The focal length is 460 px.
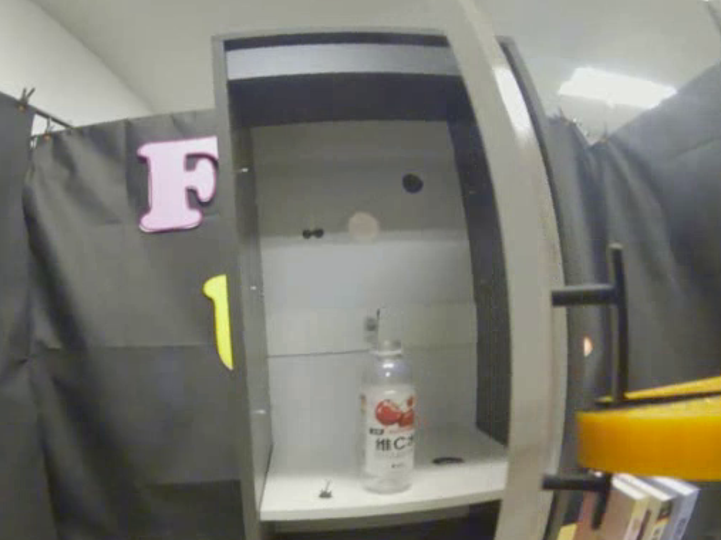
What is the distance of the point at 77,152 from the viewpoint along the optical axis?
126.9 centimetres

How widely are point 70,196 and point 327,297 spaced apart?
98.5 centimetres

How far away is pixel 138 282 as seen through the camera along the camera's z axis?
3.910ft

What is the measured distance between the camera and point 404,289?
0.835 m

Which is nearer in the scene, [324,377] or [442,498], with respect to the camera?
[442,498]

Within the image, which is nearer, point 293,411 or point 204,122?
point 293,411

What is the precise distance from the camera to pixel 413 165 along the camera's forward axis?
33.65 inches

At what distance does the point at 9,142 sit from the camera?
43.28 inches

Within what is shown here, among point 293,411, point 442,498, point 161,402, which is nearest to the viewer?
point 442,498

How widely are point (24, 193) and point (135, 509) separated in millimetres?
1193

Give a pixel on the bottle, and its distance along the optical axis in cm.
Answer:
(387, 417), 56.3 cm

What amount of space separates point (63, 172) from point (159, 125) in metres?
0.384

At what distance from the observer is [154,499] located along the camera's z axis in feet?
3.357

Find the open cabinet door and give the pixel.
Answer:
(524, 377)

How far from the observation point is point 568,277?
531 millimetres

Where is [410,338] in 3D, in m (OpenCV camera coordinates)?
(0.095, 0.141, 0.831)

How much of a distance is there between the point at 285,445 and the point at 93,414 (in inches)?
25.84

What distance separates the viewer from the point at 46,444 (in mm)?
983

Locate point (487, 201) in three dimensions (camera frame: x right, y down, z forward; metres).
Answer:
(0.224, -0.137, 0.766)
